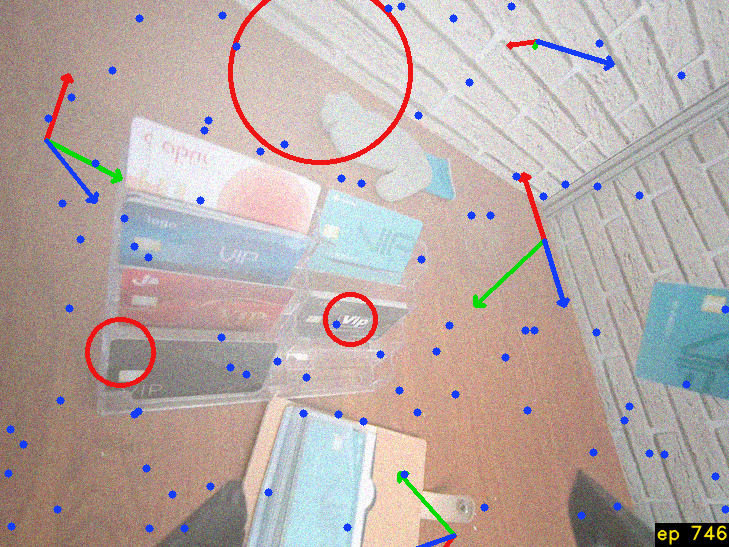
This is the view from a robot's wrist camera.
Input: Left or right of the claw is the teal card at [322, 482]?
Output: Left.
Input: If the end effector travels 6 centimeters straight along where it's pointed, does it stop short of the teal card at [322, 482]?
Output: Yes.
